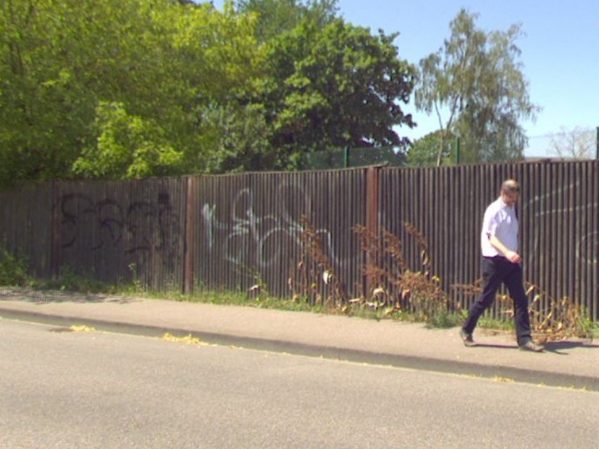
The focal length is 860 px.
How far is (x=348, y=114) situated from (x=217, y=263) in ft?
168

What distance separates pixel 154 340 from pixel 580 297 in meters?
5.47

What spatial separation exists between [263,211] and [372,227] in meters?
2.22

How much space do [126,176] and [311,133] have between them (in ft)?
187

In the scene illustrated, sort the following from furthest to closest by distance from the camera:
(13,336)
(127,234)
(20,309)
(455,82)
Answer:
(455,82) → (127,234) → (20,309) → (13,336)

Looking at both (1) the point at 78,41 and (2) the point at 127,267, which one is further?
(1) the point at 78,41

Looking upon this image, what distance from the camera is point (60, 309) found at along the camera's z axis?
46.9 feet

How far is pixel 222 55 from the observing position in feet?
66.5

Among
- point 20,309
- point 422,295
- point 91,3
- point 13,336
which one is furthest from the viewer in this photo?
point 91,3

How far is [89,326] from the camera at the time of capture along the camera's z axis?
41.4 ft

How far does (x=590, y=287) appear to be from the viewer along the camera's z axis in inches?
398

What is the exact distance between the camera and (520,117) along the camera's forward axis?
76492 millimetres

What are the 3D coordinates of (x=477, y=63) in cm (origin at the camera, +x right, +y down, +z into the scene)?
(1608, -1415, 7640)

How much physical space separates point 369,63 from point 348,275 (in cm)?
5265

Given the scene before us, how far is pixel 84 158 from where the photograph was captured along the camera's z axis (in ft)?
57.7

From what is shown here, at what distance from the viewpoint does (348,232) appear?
1269cm

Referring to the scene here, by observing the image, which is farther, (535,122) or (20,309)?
(535,122)

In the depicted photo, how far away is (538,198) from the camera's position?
10558 mm

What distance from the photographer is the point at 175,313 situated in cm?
1331

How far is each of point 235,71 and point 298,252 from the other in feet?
21.7

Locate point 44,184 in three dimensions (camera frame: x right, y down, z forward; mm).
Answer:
(-5028, -798, 18030)

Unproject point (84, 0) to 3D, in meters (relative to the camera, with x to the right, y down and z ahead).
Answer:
(-4.41, -4.56, 18.52)

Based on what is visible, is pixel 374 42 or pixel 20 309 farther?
pixel 374 42
